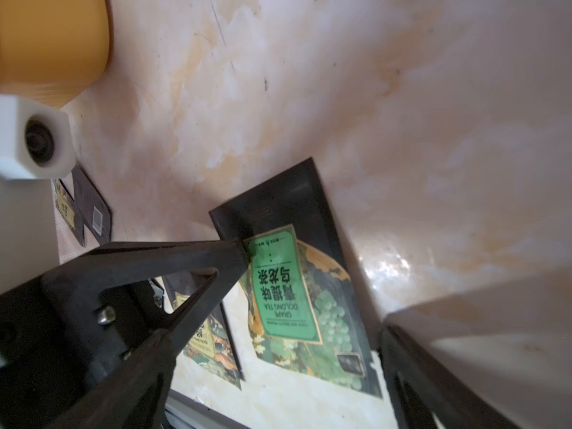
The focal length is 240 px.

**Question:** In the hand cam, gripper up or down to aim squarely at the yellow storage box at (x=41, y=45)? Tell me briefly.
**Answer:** Up, in the image.

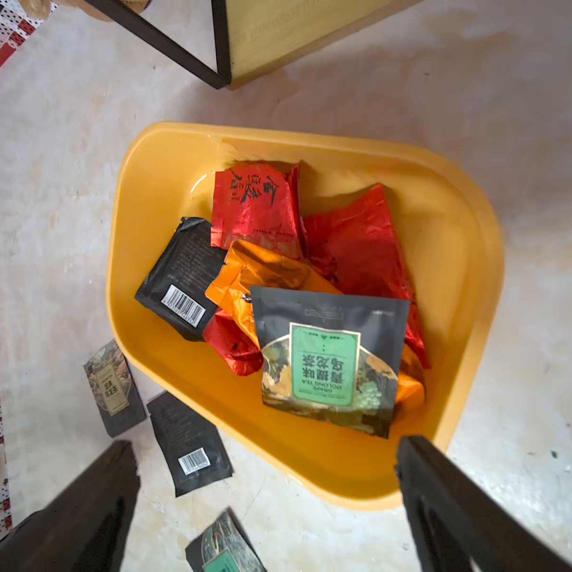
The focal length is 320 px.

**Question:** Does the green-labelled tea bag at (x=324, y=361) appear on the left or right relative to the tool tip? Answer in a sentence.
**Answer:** I'm going with right.

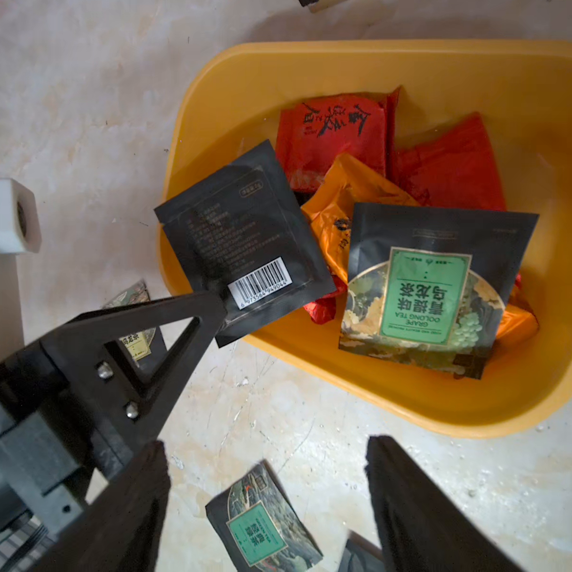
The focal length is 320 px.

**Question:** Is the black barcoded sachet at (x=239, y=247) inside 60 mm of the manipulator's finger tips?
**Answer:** Nope.

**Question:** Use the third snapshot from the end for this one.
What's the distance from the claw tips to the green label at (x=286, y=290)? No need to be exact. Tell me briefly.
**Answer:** Estimated at 33 mm.

